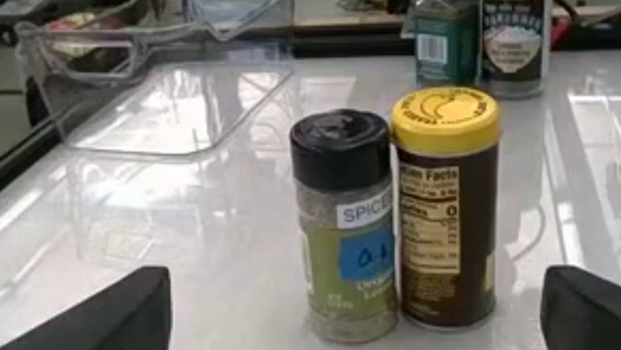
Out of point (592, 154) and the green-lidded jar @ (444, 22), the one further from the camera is the green-lidded jar @ (444, 22).
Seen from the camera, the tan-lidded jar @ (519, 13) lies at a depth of 57.2 centimetres.
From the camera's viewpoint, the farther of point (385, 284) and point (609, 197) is point (609, 197).
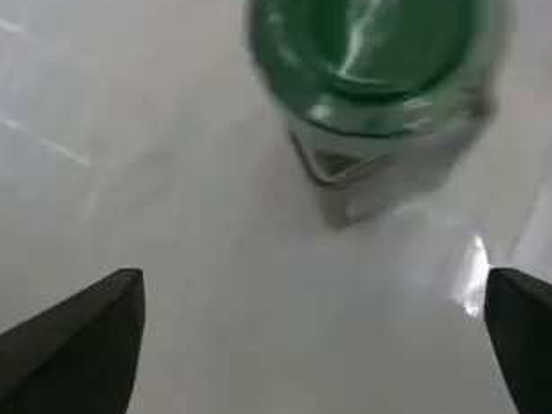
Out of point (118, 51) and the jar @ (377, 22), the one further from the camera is point (118, 51).
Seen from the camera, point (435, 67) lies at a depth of 9.7 centimetres.
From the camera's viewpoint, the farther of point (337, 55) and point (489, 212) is point (489, 212).
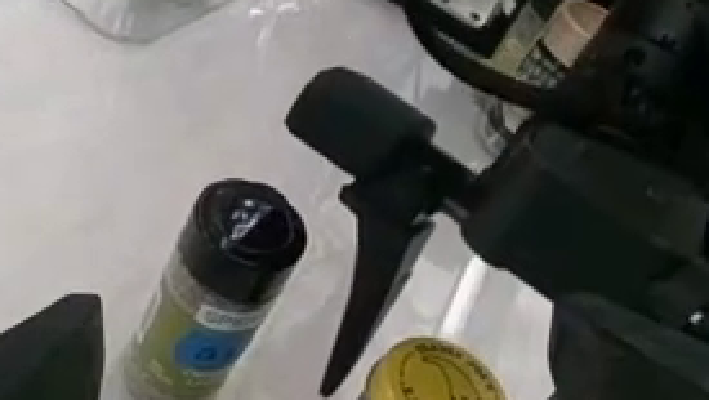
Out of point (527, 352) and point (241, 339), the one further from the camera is point (527, 352).
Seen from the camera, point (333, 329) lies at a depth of 43.4 centimetres.
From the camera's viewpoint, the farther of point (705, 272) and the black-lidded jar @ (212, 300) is the black-lidded jar @ (212, 300).
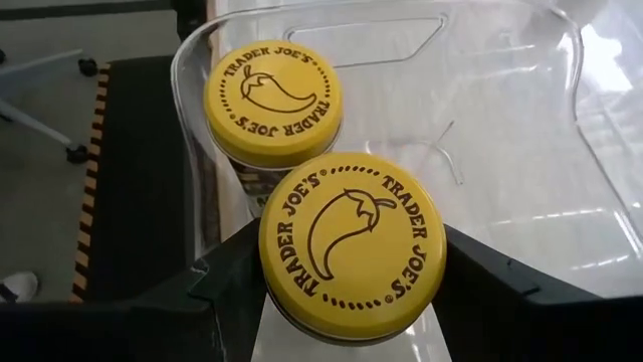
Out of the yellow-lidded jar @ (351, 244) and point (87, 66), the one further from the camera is point (87, 66).
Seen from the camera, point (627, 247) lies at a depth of 21.9 centimetres.
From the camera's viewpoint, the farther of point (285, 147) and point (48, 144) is point (48, 144).
